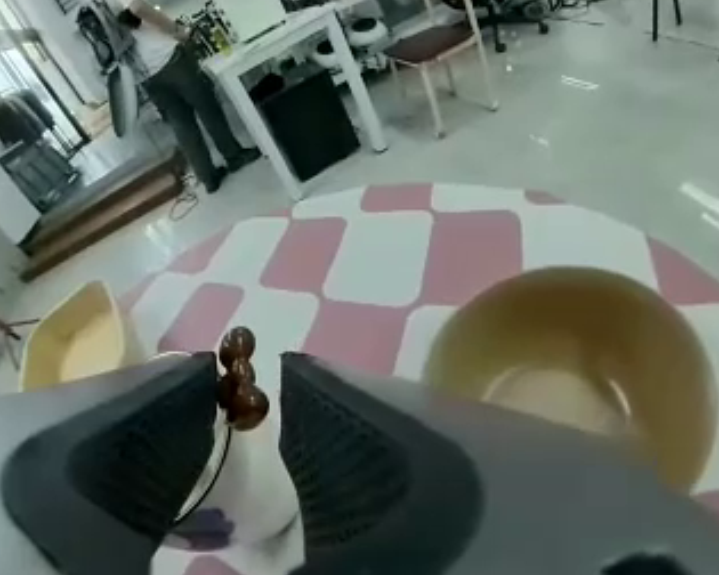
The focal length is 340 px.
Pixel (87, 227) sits 214 cm from the camera.
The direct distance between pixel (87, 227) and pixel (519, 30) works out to 358 cm.
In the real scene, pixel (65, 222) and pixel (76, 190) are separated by 82 cm, point to point.
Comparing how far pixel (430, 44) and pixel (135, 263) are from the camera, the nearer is pixel (430, 44).
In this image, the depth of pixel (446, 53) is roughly 121 cm.
